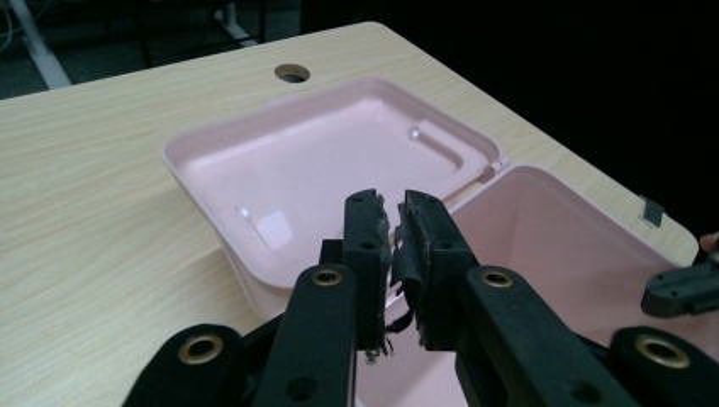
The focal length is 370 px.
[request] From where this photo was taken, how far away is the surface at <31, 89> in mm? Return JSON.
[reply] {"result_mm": 1271}
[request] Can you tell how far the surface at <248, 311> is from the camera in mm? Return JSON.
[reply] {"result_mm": 291}
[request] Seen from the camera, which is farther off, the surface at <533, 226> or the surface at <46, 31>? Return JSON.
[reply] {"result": "surface at <46, 31>"}
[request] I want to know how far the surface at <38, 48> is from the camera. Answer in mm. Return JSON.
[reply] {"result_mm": 1321}
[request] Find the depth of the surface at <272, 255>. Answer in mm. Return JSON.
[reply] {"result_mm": 215}
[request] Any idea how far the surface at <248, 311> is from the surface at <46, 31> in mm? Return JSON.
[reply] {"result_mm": 1871}
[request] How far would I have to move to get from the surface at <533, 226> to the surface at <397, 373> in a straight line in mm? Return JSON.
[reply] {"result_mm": 158}
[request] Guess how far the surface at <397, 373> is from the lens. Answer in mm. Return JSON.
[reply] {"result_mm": 281}
